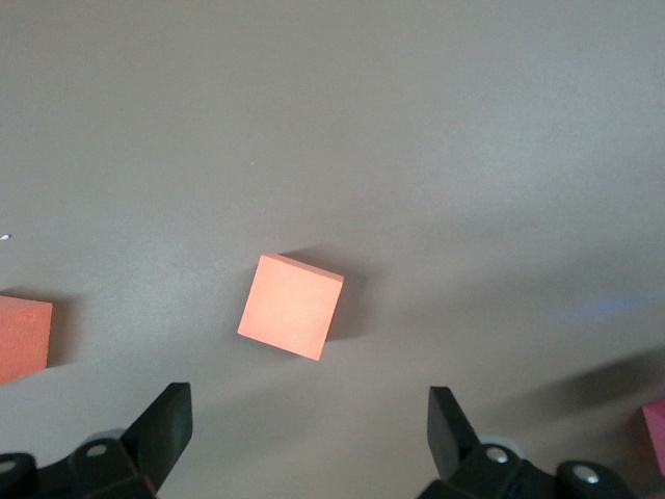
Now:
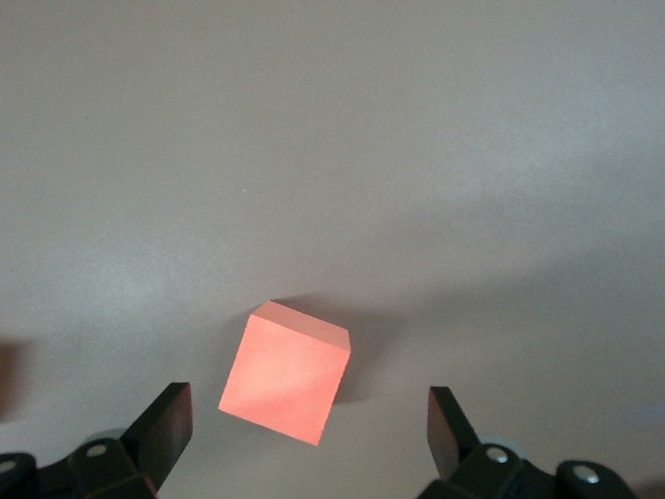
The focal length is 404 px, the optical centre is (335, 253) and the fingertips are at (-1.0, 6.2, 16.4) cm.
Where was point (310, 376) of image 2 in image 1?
[310, 308]
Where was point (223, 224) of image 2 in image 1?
[236, 192]
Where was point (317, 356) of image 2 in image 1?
[316, 293]
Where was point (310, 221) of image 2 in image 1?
[308, 188]
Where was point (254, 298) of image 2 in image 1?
[263, 253]
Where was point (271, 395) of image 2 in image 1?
[279, 321]
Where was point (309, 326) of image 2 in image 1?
[309, 273]
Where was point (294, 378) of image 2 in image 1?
[297, 310]
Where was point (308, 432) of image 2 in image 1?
[310, 350]
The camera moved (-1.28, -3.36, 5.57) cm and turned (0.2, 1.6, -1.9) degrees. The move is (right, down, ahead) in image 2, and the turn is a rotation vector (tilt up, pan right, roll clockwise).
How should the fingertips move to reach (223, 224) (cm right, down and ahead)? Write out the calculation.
In image 1: (236, 192)
Lens distortion: small
Corrected for the turn = (236, 192) rotated by (-0.2, -1.6, 1.9) degrees = (226, 190)
Disparity in y = 190 - 224 = -34 px
Pixels from centre = 190 - 253 = -63 px
Depth = (focal length * move down - pixels from centre * move ahead) / disparity = (404 * (-3.36) - (-63) * 5.57) / (-34) = (-1357.44 - (-350.91)) / (-34) = -1006.53 / (-34) = 29.6 cm
Right of the camera = (x - centre x) * depth / focal length = (223 - 335) * 29.6 / 404 = -8.2 cm
Down from the camera = (y - centre y) * depth / focal length = (224 - 253) * 29.6 / 404 = -2.1 cm
Offset = (right, down, depth) - fingertips = (-8.2, -2.1, 29.6) - (-1.0, 6.2, 16.4) = (-7.2, -8.3, 13.2) cm
If I closed now, would that point be between the fingertips? no
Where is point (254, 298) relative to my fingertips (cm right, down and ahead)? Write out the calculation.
In image 1: (263, 253)
Lens distortion: small
Corrected for the turn = (263, 253) rotated by (-0.2, -1.6, 1.9) degrees = (251, 252)
Disparity in y = 252 - 298 = -46 px
Pixels from centre = 252 - 253 = -1 px
Depth = (focal length * move down - pixels from centre * move ahead) / disparity = (404 * (-3.36) - (-1) * 5.57) / (-46) = (-1357.44 - (-5.57)) / (-46) = -1351.87 / (-46) = 29.4 cm
Right of the camera = (x - centre x) * depth / focal length = (254 - 335) * 29.4 / 404 = -5.9 cm
Down from the camera = (y - centre y) * depth / focal length = (298 - 253) * 29.4 / 404 = 3.3 cm
Offset = (right, down, depth) - fingertips = (-5.9, 3.3, 29.4) - (-1.0, 6.2, 16.4) = (-4.9, -2.9, 13.0) cm
If I closed now, would that point be between the fingertips? no
